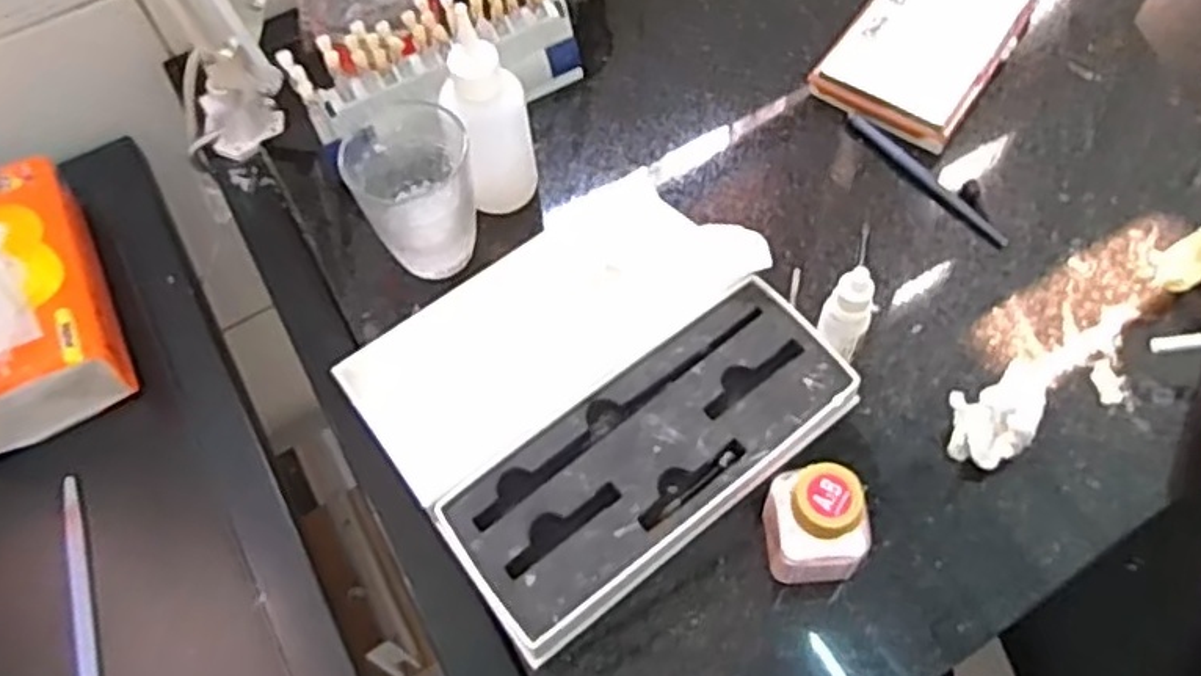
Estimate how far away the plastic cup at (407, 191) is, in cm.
54.0
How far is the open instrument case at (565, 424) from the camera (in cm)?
49.6
